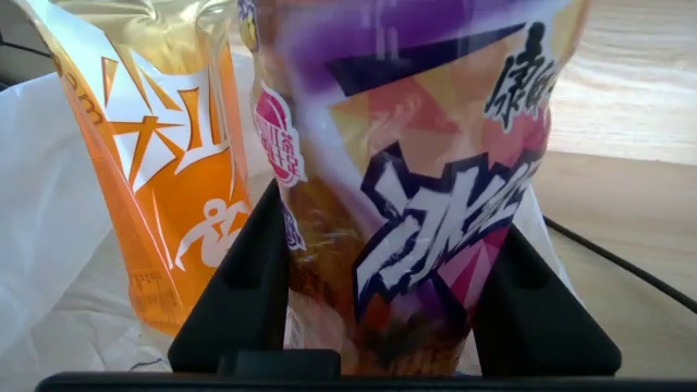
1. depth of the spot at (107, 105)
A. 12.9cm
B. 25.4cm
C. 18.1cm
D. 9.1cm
D
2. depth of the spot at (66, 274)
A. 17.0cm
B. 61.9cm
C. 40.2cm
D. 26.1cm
A
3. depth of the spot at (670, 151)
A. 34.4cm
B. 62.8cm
A
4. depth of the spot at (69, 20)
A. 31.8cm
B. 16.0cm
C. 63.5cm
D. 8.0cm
D
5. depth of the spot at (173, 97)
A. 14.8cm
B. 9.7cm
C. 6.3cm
B
